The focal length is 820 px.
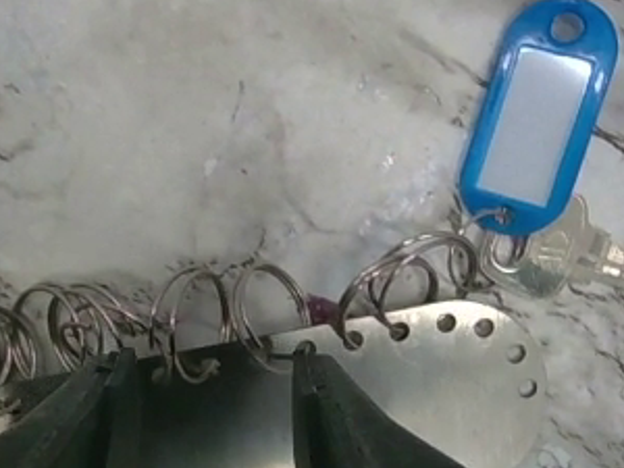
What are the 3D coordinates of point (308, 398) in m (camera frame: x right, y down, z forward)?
(-0.001, 0.025, 0.125)

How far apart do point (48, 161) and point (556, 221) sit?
107 millimetres

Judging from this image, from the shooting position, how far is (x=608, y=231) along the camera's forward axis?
0.589ft

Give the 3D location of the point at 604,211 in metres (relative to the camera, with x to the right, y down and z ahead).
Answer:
(0.062, -0.005, 0.179)

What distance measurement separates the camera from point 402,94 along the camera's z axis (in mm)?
172

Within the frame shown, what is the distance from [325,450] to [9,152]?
9.8 centimetres

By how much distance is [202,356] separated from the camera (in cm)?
16.9

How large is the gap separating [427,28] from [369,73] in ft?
0.049

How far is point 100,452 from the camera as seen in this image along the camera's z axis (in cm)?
11.4

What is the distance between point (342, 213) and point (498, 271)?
0.118 ft

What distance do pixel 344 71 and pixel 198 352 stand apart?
6.5 centimetres

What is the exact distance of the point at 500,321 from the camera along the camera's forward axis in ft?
0.584

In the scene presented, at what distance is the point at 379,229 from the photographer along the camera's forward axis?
0.571 feet

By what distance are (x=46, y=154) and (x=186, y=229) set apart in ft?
0.107

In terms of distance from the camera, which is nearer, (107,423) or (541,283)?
(107,423)

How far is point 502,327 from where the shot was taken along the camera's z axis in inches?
7.02

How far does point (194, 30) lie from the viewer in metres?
0.166

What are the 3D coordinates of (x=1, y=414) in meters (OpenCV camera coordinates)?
(-0.065, 0.038, 0.165)

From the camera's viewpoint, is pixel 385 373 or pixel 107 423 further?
pixel 385 373

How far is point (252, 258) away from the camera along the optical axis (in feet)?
0.563
